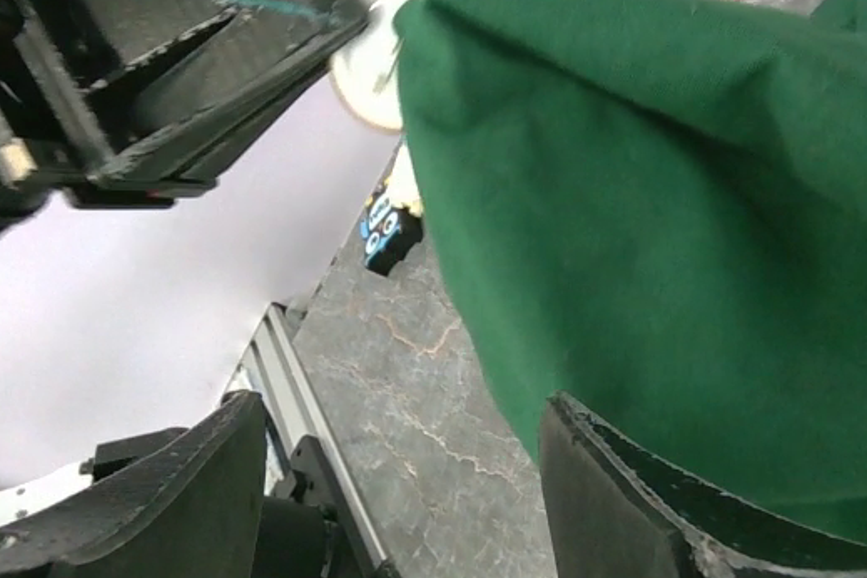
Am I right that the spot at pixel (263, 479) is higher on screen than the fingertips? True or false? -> False
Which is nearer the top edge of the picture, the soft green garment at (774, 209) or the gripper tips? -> The soft green garment at (774, 209)
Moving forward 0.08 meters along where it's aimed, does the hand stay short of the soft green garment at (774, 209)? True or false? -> False
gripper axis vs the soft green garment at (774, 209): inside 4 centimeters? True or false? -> False
